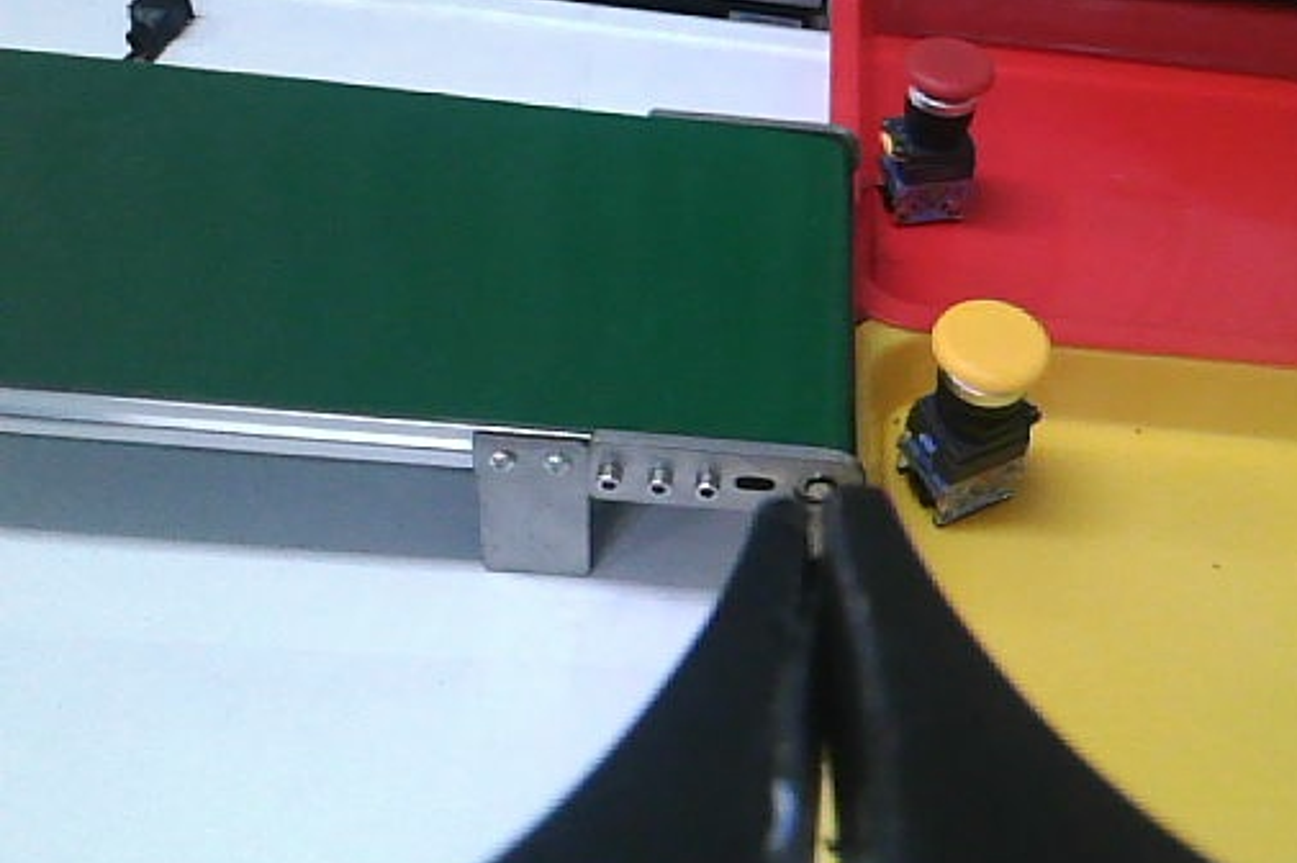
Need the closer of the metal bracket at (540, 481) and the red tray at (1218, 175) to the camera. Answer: The metal bracket, I think.
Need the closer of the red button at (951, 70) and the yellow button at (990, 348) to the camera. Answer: The yellow button, I think.
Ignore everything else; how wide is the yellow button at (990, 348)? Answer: Close to 3.6 centimetres.
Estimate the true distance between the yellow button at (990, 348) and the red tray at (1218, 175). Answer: Straight line: 24.4 centimetres.
